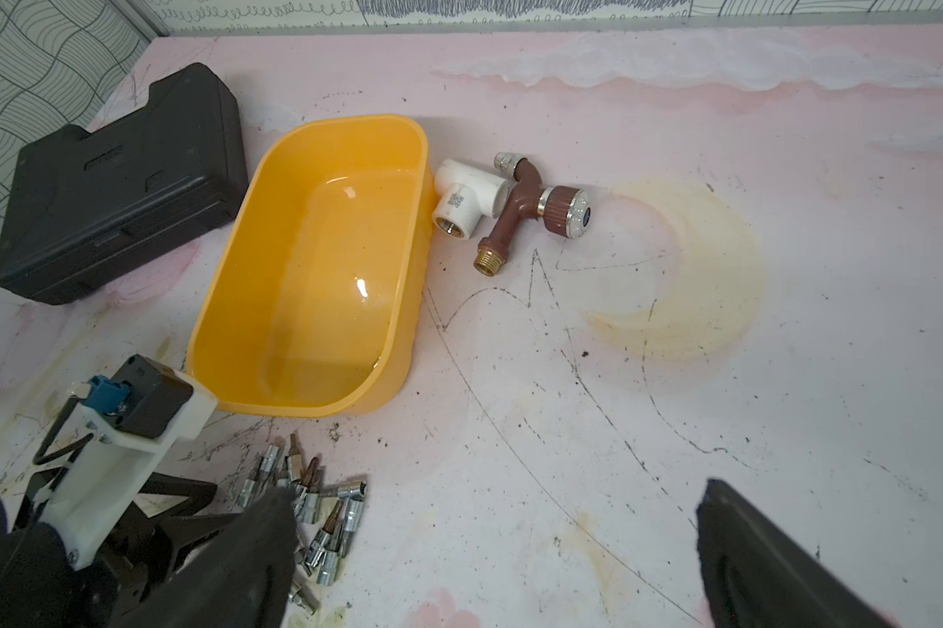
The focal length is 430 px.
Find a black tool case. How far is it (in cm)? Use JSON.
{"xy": [117, 192], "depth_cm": 41.3}
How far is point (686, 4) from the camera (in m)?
0.47
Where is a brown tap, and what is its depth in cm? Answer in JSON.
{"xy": [554, 203], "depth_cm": 34.4}
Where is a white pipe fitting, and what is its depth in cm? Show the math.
Pixel: (474, 192)
Edge pixels: (440, 194), (499, 213)
Size in pixels = √((499 − 440)² + (213 − 194)²) = 62 px
True size ≈ 5.3 cm
Depth = focal length × true size ÷ size in pixels = 430 × 5.3 ÷ 62 = 36.8 cm
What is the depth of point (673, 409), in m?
0.29
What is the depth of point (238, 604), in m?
0.08
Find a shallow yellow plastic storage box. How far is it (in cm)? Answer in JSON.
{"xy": [304, 330], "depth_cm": 37.7}
